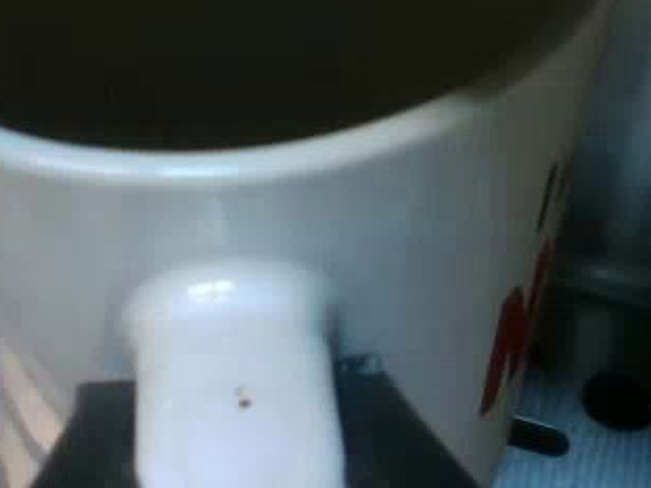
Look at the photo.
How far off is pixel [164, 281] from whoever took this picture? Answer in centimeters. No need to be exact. Maybe 11 centimeters.
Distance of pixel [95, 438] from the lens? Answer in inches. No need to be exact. The depth is 4 inches.
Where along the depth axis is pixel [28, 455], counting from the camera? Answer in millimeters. 139 millimeters.
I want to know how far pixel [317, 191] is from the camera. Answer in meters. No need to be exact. Around 0.10 meters.
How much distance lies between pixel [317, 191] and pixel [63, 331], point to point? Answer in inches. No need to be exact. That's roughly 1 inch.
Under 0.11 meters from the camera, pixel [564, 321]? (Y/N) N
